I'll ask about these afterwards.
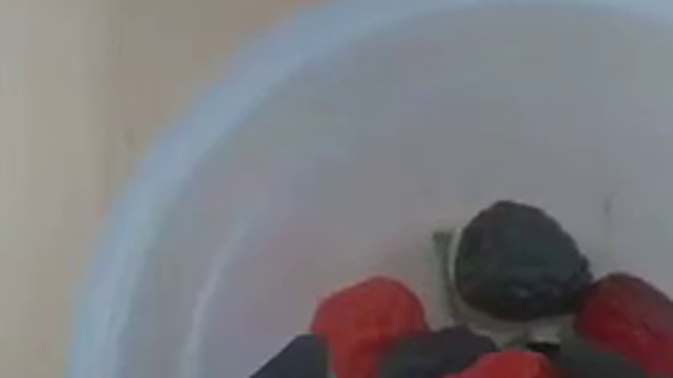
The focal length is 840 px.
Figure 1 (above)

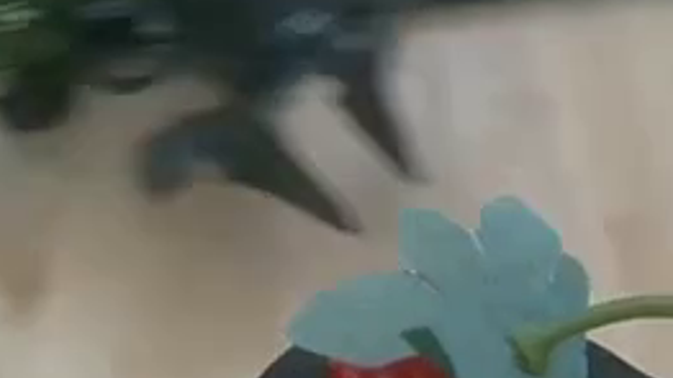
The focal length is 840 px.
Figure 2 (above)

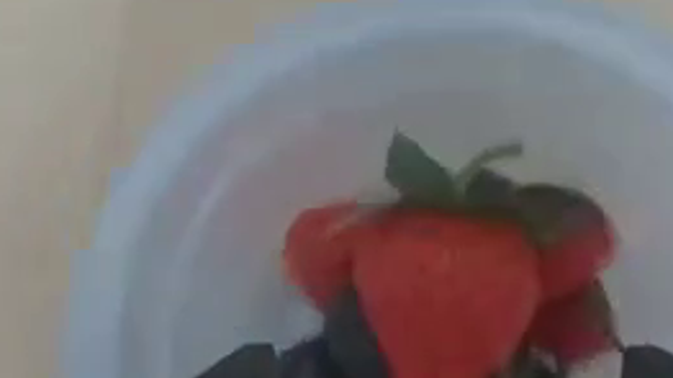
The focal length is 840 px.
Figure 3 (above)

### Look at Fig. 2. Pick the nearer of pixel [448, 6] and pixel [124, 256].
pixel [124, 256]

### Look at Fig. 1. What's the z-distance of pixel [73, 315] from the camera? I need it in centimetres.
17.8 cm

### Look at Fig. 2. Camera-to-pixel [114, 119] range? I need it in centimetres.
56.7 cm

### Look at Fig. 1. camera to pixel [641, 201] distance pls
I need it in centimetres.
16.7 cm

